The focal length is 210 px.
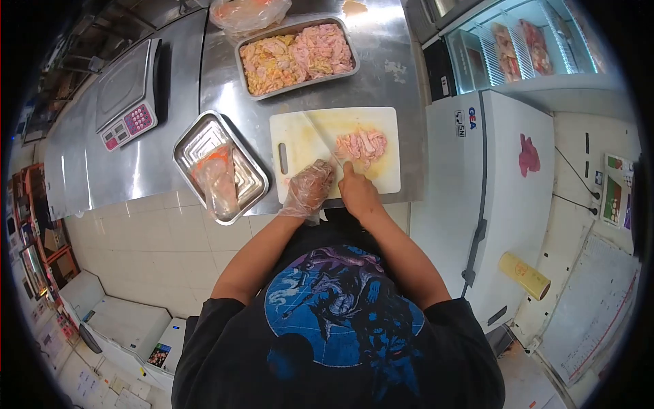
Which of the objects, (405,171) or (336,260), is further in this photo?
(405,171)

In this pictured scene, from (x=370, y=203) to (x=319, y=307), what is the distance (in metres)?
0.292

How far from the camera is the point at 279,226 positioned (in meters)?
0.449

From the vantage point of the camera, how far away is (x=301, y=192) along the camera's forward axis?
489 mm

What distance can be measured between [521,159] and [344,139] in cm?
81.6

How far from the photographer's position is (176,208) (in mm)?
1390

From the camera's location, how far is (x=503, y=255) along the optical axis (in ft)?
2.368

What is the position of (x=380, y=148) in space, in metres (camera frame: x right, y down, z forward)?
(0.142, -0.165, 0.535)

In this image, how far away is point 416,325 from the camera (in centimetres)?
21.4

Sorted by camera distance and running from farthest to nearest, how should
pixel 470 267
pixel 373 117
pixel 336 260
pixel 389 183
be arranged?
pixel 470 267, pixel 389 183, pixel 373 117, pixel 336 260

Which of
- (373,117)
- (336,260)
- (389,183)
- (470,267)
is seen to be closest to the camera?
(336,260)

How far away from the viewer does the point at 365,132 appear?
527mm

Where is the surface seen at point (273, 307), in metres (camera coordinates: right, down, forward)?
(-0.074, 0.134, 0.259)

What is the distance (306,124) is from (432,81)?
4.144 ft

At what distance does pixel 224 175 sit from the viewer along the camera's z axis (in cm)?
53.5

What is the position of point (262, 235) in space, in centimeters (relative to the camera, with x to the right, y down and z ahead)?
(-13.6, 5.4, 42.8)

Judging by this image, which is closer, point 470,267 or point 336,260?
point 336,260

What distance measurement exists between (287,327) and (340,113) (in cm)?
50.3

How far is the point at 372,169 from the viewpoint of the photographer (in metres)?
0.567

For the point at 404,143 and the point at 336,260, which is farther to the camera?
the point at 404,143

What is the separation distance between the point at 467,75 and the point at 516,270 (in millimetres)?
1113

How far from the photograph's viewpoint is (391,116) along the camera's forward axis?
1.740ft

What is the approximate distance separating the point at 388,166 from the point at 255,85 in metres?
0.429
